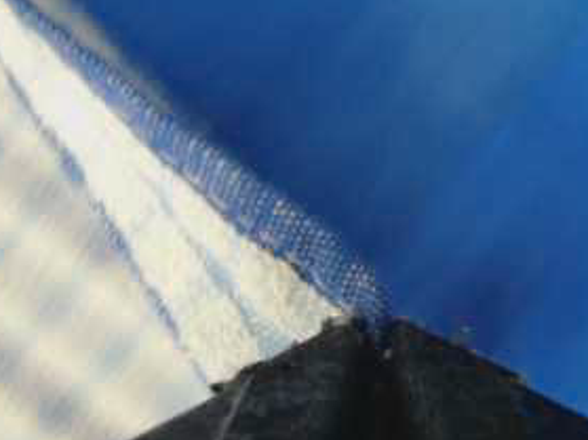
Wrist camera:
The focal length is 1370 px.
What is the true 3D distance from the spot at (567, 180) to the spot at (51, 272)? 8.3 cm
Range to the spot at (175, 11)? 22.4 cm
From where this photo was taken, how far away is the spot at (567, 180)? 21.5 cm
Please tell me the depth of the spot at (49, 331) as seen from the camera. 22.1 cm
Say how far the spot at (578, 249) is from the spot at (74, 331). 8.1 cm
